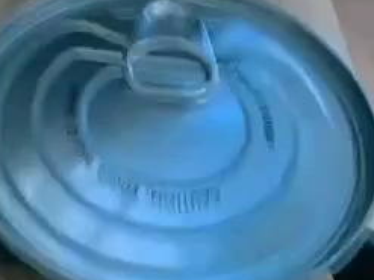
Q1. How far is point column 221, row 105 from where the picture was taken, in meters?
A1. 0.099 m

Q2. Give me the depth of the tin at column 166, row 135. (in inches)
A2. 3.7 in

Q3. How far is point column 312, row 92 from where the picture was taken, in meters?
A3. 0.102 m

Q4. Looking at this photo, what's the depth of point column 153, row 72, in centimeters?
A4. 9.9 cm

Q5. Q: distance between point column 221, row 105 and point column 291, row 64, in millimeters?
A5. 18 mm

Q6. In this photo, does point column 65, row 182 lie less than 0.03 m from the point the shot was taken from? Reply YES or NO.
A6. NO

